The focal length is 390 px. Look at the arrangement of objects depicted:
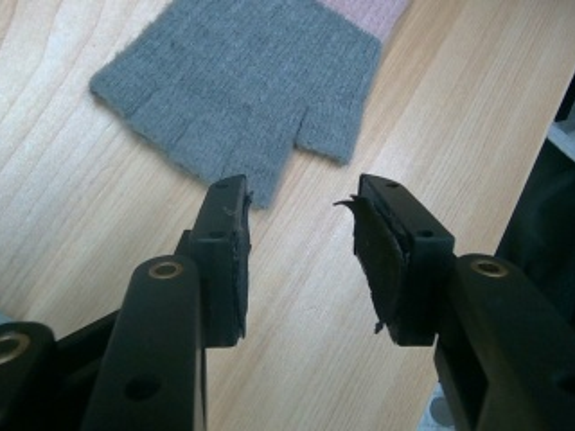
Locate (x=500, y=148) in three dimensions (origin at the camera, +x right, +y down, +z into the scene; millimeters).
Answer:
(119, -38, 221)

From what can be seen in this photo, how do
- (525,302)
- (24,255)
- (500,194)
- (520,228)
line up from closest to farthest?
1. (525,302)
2. (24,255)
3. (500,194)
4. (520,228)

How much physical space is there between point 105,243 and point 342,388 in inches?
4.85

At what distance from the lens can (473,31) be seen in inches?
8.94

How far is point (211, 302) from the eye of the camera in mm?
85

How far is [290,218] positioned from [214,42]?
9.1 centimetres

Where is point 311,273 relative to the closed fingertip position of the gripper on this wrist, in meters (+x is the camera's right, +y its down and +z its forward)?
(0.009, 0.032, 0.074)

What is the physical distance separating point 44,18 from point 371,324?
0.20 m

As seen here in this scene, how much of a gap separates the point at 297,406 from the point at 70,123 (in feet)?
0.52

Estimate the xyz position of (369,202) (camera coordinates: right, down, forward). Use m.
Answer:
(0.022, -0.004, 0.105)

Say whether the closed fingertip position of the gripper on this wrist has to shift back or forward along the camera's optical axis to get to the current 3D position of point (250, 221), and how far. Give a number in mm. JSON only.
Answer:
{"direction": "forward", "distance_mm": 70}

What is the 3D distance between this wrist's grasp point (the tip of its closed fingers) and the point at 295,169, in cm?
8.1

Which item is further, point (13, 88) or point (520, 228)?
point (520, 228)

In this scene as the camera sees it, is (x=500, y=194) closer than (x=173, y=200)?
No

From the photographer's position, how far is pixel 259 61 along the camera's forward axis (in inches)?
7.41

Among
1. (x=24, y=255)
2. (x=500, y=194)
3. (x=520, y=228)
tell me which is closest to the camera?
(x=24, y=255)

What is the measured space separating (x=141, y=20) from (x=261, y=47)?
57 millimetres

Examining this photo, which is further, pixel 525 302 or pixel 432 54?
pixel 432 54

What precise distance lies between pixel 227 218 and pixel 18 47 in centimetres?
14.4

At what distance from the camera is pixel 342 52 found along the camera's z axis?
0.20 metres

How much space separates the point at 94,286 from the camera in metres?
0.16

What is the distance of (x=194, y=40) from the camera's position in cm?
18.2

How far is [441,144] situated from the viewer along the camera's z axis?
8.29 inches

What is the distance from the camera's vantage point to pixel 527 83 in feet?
0.76

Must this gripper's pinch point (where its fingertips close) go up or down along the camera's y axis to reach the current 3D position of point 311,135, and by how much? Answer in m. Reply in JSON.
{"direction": "up", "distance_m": 0.034}

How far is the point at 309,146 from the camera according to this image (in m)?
0.19

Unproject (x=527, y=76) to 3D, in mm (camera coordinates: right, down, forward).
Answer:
(142, -82, 233)
